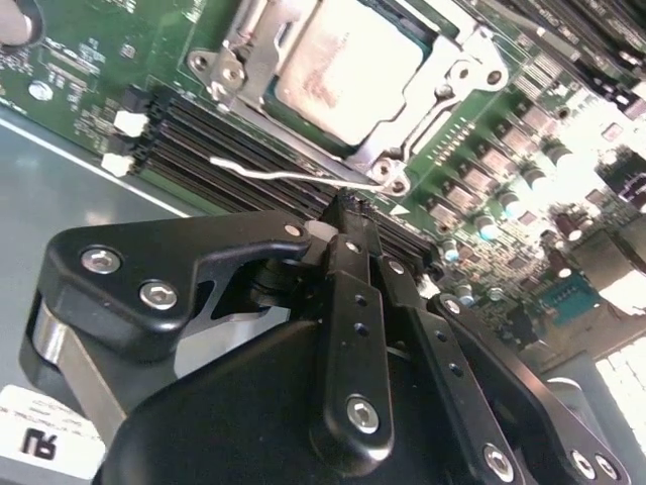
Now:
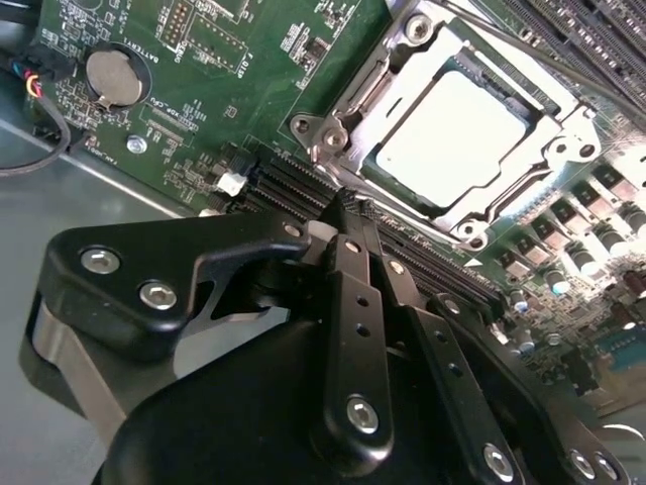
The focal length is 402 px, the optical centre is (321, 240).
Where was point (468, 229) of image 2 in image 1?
[383, 170]
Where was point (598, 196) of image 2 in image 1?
[512, 128]
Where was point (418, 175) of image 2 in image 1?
[320, 109]
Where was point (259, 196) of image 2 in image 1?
[169, 142]
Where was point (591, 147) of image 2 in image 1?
[499, 73]
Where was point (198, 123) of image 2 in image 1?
[98, 65]
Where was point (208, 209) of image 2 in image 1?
[112, 154]
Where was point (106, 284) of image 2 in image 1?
on the gripper
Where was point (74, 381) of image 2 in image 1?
on the gripper
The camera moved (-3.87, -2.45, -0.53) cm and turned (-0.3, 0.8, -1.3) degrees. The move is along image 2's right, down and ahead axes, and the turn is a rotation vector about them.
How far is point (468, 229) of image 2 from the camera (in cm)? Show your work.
Match in image 1: (383, 170)
Lens distortion: small
Without the rotation = (383, 170) rotated by (0.3, -0.8, 1.3) degrees = (379, 169)
Disparity in x = 379 - 468 = -89 px
Pixels from centre = 379 - 321 = 58 px
Depth = (focal length · move right - pixels from centre · move ahead) / disparity = (402 · (-3.87) - 58 · (-0.53)) / (-89) = (-1555.74 - (-30.74)) / (-89) = -1525 / (-89) = 17.1 cm
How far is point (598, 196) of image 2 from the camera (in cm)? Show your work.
Match in image 1: (512, 128)
Lens distortion: small
Without the rotation = (512, 128) rotated by (0.3, -0.8, 1.3) degrees = (508, 131)
Disparity in x = 508 - 598 = -90 px
Pixels from centre = 508 - 321 = 187 px
Depth = (focal length · move right - pixels from centre · move ahead) / disparity = (402 · (-3.87) - 187 · (-0.53)) / (-90) = (-1555.74 - (-99.11)) / (-90) = -1456.63 / (-90) = 16.2 cm
